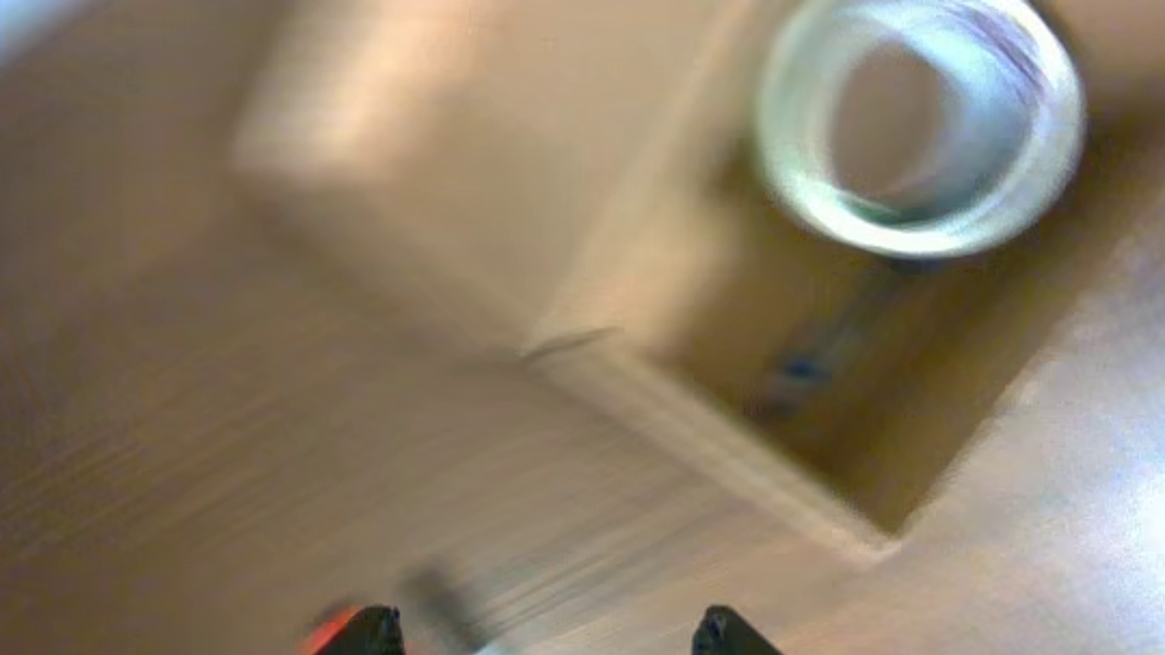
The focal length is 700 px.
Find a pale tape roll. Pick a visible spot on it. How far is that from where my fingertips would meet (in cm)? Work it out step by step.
Where the fingertips would meet: pixel (550, 639), depth ≈ 9.5 cm
Pale tape roll: pixel (984, 42), depth ≈ 25.4 cm
Ahead = object depth - fingertip depth = 25.4 - 9.5 = 15.9 cm
Right of the fingertips ≈ 15.7 cm
Down from the fingertips ≈ -16.1 cm
Distance = √(ahead² + right² + down²) = √(15.9² + 15.7² + (-16.1)²) = 27.5 cm
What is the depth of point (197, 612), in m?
0.366
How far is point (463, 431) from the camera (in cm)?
32.3
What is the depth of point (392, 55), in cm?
28.7
